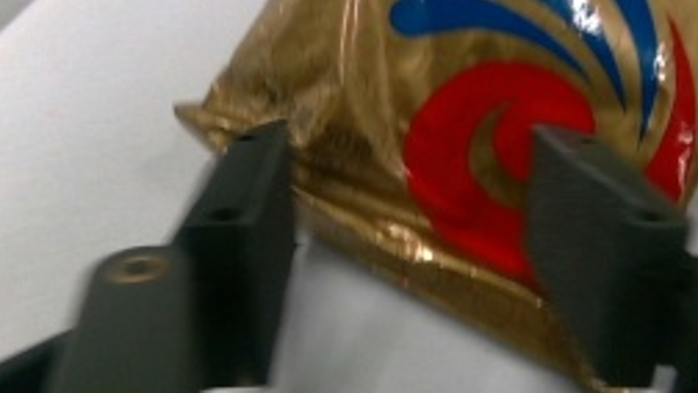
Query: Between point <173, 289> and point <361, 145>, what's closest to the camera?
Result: point <173, 289>
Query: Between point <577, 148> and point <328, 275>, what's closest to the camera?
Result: point <577, 148>
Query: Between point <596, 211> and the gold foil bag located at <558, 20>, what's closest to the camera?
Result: point <596, 211>
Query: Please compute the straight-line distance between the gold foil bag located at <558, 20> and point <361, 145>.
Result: 3.9 cm
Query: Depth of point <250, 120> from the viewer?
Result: 10.5 cm
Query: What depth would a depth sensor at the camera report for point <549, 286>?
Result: 8.9 cm
